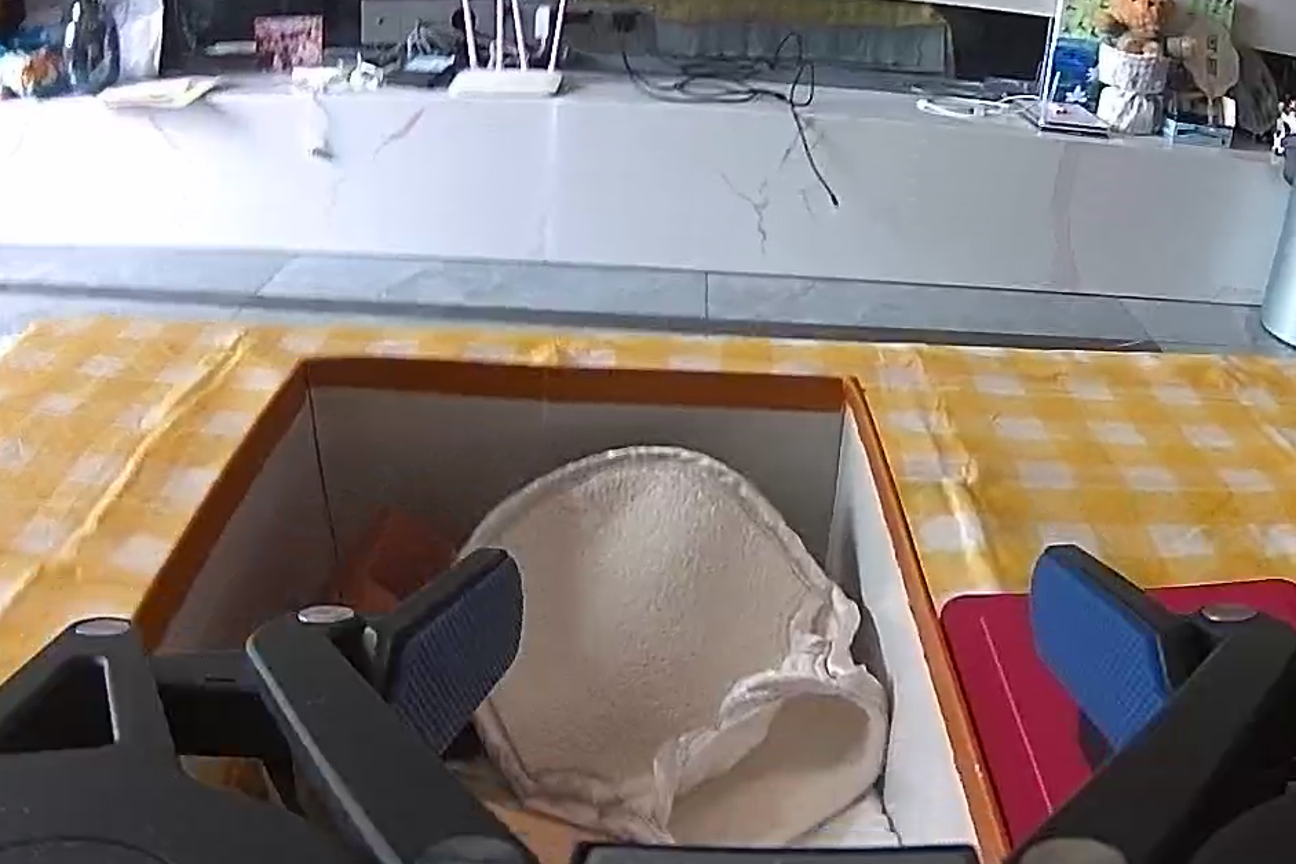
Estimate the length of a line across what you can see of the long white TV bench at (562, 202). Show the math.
Actual size ≈ 30.6 cm
Endpoints: (560, 264), (568, 94)
Apparent size = √((568 - 560)² + (264 - 94)²) = 170 px
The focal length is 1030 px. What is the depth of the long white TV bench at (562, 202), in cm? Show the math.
Distance from the camera = focal length × actual size / apparent size = 1030 × 30.6 / 170 = 185.4 cm
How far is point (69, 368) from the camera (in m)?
0.556
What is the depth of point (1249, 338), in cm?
179.7
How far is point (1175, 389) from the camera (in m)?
0.656
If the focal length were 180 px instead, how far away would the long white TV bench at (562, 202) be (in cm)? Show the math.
Distance from the camera = focal length × actual size / apparent size = 180 × 30.6 / 170 = 32.4 cm
